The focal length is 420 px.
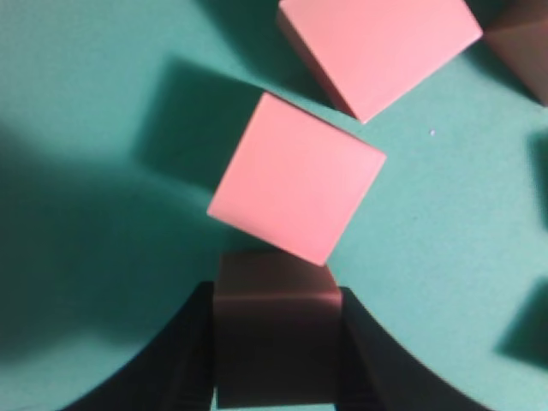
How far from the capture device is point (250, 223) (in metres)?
0.096

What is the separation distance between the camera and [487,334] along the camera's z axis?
14.0 centimetres

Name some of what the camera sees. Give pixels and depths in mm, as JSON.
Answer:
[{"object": "held cube", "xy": [276, 329], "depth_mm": 100}]

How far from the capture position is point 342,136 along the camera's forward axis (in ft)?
0.299

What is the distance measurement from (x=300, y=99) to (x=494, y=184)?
0.209 feet

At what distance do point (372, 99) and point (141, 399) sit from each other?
70mm

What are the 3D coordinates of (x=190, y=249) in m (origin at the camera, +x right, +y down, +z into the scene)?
(-0.026, 0.018, 0.128)

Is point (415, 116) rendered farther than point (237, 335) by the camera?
Yes

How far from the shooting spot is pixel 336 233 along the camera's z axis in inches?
3.80

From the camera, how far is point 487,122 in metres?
0.121

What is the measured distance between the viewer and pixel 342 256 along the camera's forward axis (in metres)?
0.131

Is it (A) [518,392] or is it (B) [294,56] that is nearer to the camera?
(B) [294,56]

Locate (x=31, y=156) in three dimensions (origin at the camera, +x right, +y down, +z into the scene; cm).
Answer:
(-6.9, -0.9, 11.9)

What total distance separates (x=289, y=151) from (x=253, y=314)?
3.9cm

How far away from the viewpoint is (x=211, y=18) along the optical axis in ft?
0.367

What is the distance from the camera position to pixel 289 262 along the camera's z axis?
11.7cm

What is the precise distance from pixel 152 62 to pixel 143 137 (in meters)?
0.020

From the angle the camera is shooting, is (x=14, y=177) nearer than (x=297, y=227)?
No
